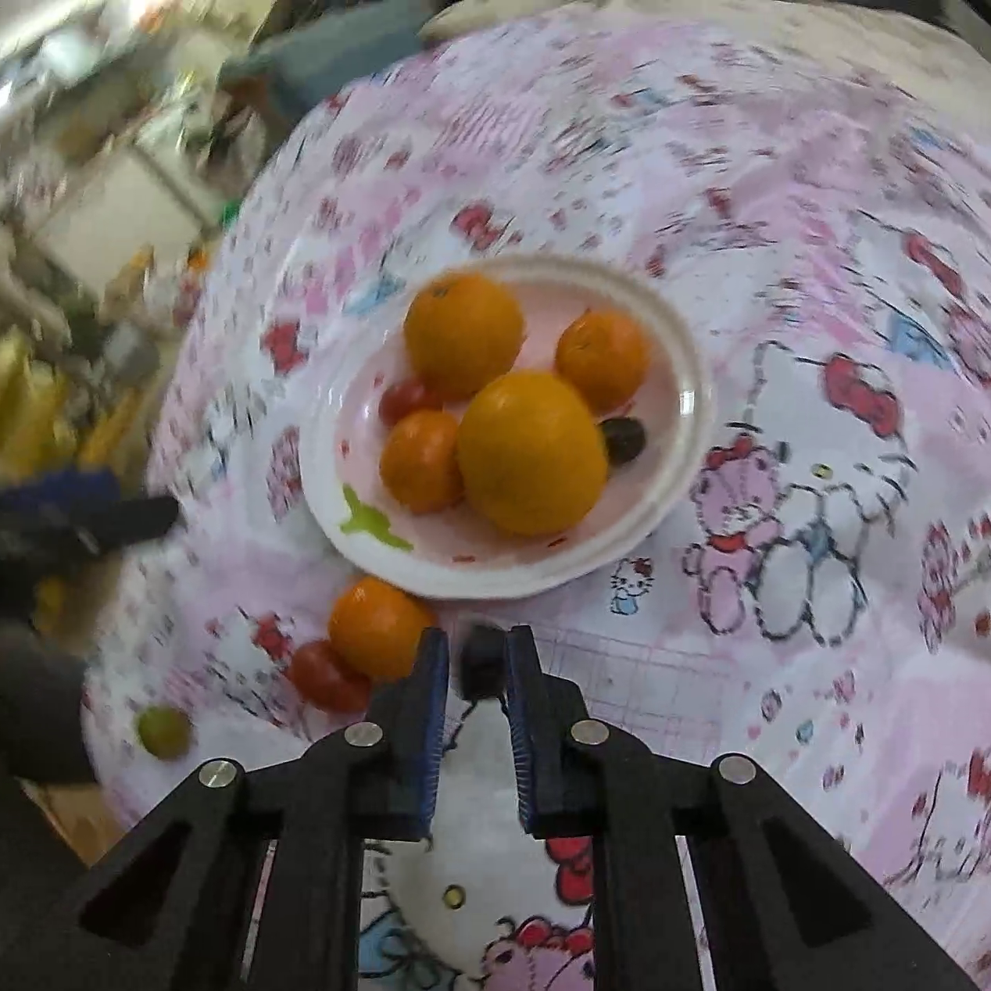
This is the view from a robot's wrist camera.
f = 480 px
**If the robot picked up the pink Hello Kitty cloth at (875, 601), would it need to carry it left or right to reach the orange at (532, 456)?
A) left
B) right**
A)

**The orange at (532, 456) remains still. In the picture, must the red tomato at (320, 675) travel down or up to get to it?
A) up
B) down**
A)

**relative to the orange at (532, 456), is the red tomato at (320, 675) left or right in the picture?
A) right
B) left**
B)

**width of the orange at (532, 456) more than 4 cm?
A) Yes
B) No**
A)

